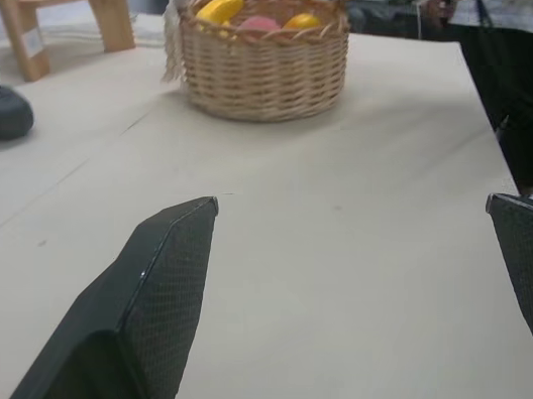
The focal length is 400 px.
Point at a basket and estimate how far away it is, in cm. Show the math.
Pixel: (250, 75)
Opposite edges: (165, 23), (347, 42)
Apparent span = sqrt((347 - 165)**2 + (42 - 23)**2) = 183 px
Physical span ~ 20.2 cm
Depth = focal length * physical span / apparent span = 400 * 20.2 / 183 = 44.2 cm
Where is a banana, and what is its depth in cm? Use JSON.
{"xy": [225, 6], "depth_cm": 49.0}
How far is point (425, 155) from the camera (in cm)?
40.3
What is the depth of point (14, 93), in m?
0.396
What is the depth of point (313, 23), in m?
0.472
